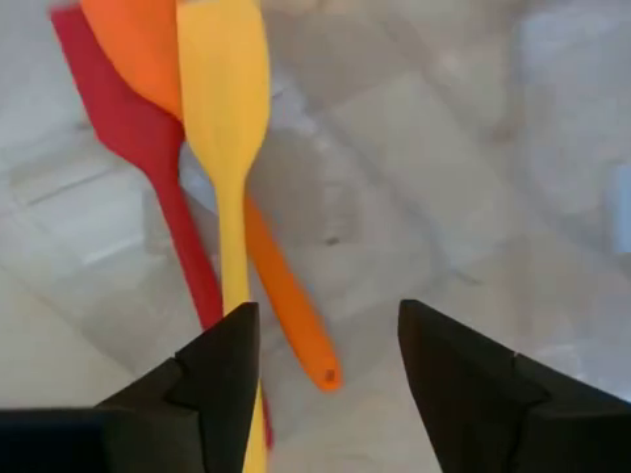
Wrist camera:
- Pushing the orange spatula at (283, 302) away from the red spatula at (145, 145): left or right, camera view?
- Right.
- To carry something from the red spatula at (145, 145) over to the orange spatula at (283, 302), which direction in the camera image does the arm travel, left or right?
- Right.
